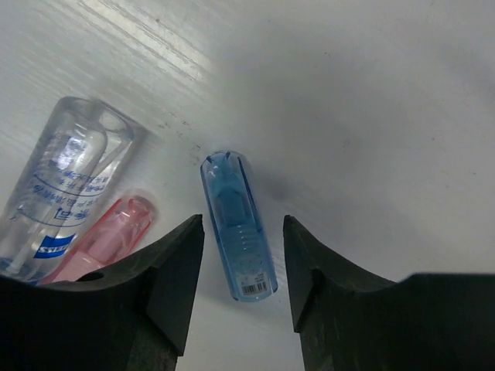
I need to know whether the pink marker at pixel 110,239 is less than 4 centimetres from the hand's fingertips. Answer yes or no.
no

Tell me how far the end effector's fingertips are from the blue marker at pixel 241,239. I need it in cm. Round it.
Something like 1 centimetre.

